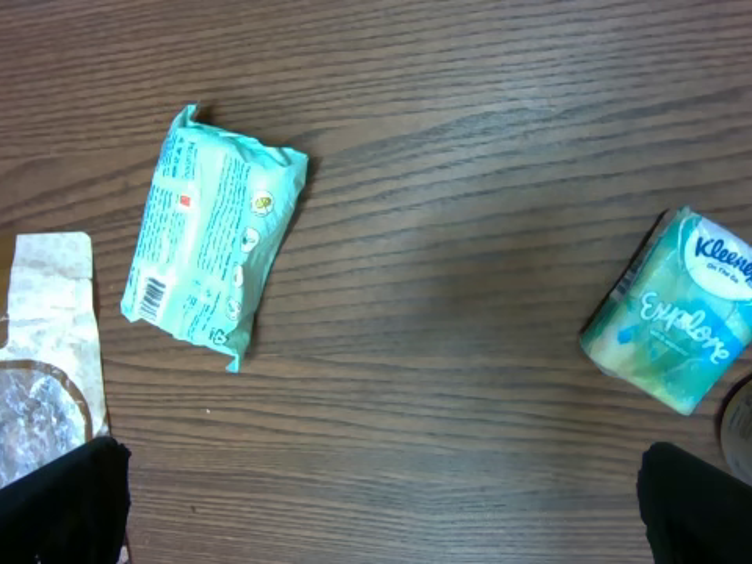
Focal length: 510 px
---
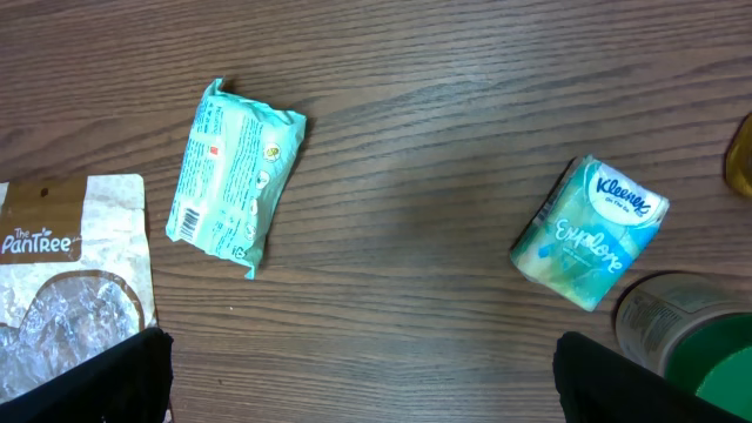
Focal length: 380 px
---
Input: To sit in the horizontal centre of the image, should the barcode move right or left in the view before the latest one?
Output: Right
